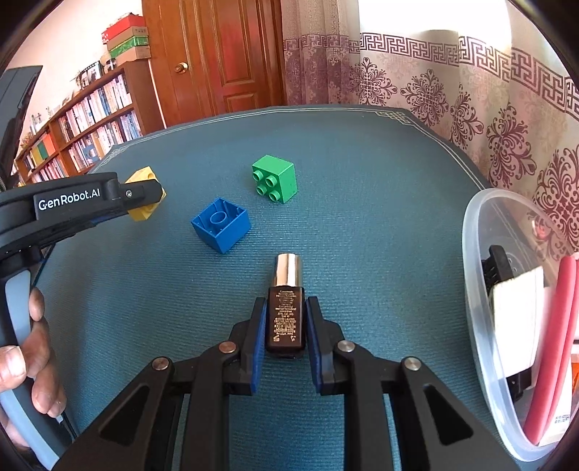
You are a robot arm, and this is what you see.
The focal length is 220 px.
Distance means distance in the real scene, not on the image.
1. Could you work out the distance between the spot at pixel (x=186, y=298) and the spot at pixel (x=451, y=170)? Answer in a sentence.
The segment joining the spot at pixel (x=186, y=298) and the spot at pixel (x=451, y=170) has a length of 12.7 inches.
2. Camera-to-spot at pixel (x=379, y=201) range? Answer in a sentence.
From where the picture was taken, the spot at pixel (x=379, y=201) is about 7.2 inches away.
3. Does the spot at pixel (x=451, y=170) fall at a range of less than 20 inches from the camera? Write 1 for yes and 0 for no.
1
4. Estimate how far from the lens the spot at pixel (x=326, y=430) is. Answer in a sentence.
Looking through the camera, the spot at pixel (x=326, y=430) is about 3.2 inches away.
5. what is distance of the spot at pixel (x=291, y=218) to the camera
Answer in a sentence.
From the lens, the spot at pixel (x=291, y=218) is about 7.0 inches away.
